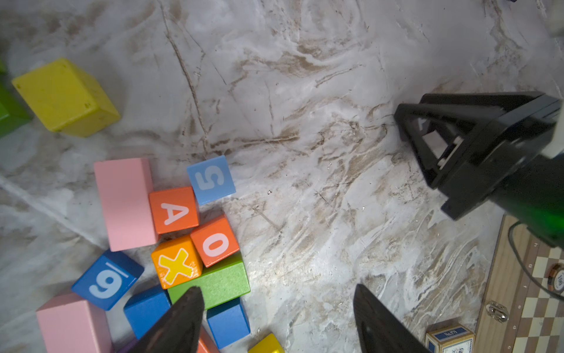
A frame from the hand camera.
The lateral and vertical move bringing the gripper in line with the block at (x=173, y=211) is 3.1 inches to the left and 0.2 inches up.
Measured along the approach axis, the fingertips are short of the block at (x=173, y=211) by 2.4 inches.
